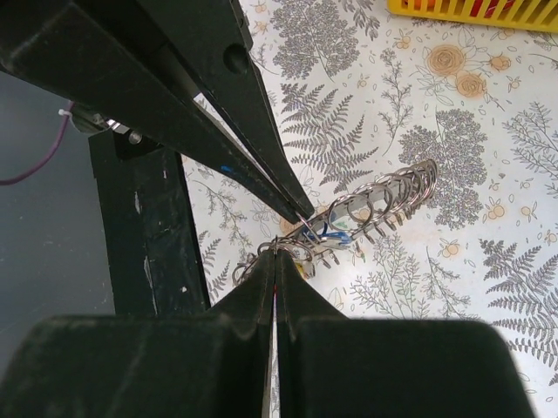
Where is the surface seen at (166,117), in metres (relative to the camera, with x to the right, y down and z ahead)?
(-0.035, -0.030, 0.107)

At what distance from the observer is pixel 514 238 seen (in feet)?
1.10

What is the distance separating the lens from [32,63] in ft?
0.25

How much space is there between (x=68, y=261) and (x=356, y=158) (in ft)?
1.30

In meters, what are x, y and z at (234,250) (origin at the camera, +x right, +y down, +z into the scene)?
(-0.052, 0.044, 0.401)

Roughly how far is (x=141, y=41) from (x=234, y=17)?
0.087ft

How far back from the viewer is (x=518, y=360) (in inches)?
12.49

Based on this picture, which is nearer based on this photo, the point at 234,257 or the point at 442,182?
the point at 442,182

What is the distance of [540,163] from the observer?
13.49 inches

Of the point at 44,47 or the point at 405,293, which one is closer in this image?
the point at 44,47

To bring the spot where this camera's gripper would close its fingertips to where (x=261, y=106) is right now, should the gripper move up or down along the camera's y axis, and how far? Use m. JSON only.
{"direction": "up", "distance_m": 0.056}

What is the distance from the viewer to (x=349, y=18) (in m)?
0.42

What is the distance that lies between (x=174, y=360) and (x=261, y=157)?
10.3cm

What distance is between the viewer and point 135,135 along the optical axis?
0.46m

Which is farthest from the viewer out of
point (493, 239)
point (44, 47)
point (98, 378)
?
point (493, 239)

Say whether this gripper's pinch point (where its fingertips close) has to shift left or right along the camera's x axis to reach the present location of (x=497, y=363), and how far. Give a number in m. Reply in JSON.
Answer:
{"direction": "right", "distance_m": 0.021}

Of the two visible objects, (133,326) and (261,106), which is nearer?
(133,326)

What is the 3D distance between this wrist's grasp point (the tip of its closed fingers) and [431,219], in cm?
26.3

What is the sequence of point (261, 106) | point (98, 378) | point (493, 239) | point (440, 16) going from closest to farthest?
1. point (98, 378)
2. point (261, 106)
3. point (493, 239)
4. point (440, 16)

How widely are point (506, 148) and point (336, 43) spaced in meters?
0.23

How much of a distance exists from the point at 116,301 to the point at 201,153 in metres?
0.38

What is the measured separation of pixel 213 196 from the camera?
42.0cm

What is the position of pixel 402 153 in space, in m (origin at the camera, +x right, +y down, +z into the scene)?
(0.136, -0.065, 0.377)

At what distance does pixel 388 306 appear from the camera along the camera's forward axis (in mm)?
352

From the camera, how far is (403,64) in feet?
1.29

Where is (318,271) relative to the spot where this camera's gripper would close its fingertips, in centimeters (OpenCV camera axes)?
(4.4, 4.5, 22.6)

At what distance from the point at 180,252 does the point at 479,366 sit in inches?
16.24
